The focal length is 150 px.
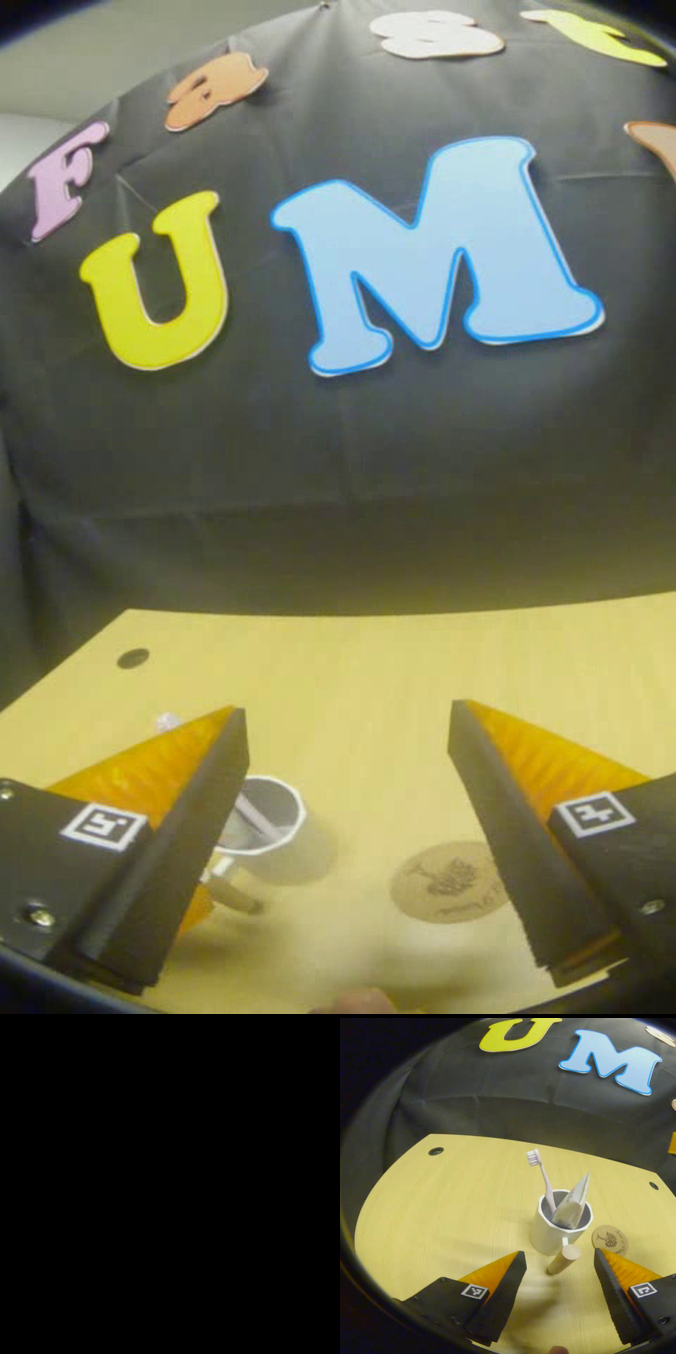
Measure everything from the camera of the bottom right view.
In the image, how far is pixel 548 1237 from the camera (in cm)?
20.0

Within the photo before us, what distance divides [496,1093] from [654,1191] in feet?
2.82

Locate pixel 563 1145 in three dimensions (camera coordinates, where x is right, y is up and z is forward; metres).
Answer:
(0.249, 0.215, 0.637)

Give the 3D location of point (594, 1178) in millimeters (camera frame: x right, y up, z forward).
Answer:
(293, 30, 451)

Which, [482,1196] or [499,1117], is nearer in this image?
[482,1196]

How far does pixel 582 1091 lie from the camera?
44.2cm

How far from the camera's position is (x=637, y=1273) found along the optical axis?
60 millimetres

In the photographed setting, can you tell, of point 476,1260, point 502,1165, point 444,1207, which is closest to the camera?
point 476,1260

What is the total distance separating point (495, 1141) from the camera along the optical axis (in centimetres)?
61.4

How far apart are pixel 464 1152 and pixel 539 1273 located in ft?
1.60

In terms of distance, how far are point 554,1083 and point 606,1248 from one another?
666mm

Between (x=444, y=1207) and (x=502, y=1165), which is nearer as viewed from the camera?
(x=444, y=1207)

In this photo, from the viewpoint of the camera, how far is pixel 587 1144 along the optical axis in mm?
602

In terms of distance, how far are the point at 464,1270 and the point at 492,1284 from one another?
0.17 m

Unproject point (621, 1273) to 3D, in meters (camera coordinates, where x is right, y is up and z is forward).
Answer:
(0.077, -0.077, 0.069)

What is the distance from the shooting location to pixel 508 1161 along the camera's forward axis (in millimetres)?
489

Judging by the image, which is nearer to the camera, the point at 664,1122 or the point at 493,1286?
the point at 493,1286

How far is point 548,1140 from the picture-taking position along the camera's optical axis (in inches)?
25.03

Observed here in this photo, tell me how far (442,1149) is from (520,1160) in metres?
0.32

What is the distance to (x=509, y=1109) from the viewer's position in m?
0.58

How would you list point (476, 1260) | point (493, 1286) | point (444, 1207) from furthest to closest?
point (444, 1207) → point (476, 1260) → point (493, 1286)

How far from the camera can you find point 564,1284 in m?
0.19

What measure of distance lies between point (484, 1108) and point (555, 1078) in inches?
13.12
